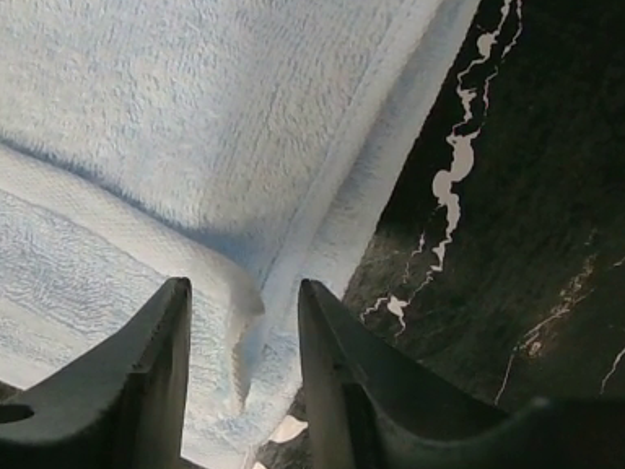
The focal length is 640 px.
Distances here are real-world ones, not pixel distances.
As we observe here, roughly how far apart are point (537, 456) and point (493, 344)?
14.4 centimetres

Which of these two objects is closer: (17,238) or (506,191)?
(506,191)

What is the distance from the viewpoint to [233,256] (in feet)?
0.56

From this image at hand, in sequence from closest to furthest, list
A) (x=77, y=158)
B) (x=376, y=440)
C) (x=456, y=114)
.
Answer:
(x=376, y=440), (x=456, y=114), (x=77, y=158)

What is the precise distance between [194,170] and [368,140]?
0.04 metres

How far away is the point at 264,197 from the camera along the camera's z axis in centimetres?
16.4

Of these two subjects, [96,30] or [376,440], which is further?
[96,30]

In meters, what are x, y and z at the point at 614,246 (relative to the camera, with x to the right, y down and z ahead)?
(0.071, 0.003, 0.157)

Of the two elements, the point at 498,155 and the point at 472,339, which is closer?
the point at 498,155

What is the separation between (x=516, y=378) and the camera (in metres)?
0.18

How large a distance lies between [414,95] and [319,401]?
0.07 m

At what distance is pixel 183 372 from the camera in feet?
0.42

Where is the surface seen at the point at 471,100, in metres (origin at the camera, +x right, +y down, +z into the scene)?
(0.035, -0.030, 0.146)

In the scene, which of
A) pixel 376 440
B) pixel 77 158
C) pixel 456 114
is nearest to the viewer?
pixel 376 440

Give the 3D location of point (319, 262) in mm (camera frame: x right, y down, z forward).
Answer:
(2, 7, 172)

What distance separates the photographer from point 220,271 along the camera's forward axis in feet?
0.57

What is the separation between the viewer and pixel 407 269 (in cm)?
17.0

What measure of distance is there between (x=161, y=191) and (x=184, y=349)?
5.3 cm

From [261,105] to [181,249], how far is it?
4.7 centimetres

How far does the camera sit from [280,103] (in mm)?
152

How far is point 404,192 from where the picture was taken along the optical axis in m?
0.16

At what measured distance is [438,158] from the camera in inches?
6.07

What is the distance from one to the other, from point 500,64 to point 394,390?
86mm
